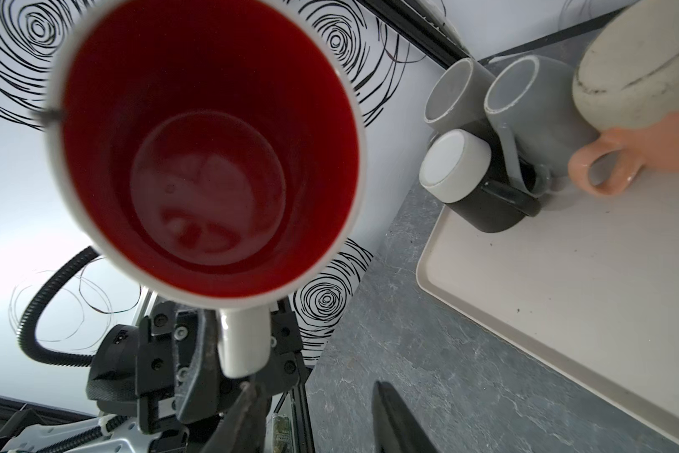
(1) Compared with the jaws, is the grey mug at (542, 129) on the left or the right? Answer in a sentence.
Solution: Relative to the end effector, the grey mug at (542, 129) falls on the right.
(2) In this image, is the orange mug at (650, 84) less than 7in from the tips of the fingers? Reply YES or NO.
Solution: NO
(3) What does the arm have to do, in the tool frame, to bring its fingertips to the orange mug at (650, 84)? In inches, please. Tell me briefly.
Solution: Shift 8.1in right, 3.5in up and 5.1in forward.
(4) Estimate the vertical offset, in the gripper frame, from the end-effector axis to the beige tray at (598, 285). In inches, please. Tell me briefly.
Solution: The gripper should go 2.0in down.
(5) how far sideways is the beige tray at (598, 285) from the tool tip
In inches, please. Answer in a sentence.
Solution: Measured sideways from the fingers, the position of the beige tray at (598, 285) is 9.3in right.
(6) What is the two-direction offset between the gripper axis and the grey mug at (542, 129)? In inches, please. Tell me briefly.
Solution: Move the gripper 8.2in right and 2.1in up.
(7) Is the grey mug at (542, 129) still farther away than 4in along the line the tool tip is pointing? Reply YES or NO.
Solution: YES
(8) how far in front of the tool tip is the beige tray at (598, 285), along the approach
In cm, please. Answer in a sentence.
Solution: The forward distance from the fingertips along the gripper's axis to the beige tray at (598, 285) is 12.6cm.
